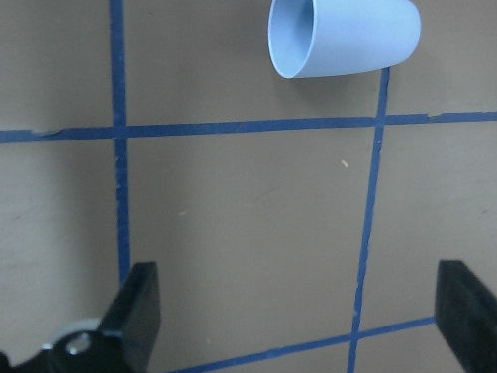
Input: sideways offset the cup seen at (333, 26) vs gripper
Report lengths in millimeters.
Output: 33 millimeters right
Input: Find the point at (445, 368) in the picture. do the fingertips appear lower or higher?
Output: higher
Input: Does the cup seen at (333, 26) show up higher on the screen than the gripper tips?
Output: yes
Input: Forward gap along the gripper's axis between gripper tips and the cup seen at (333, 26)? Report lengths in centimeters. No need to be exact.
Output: approx. 19 centimeters
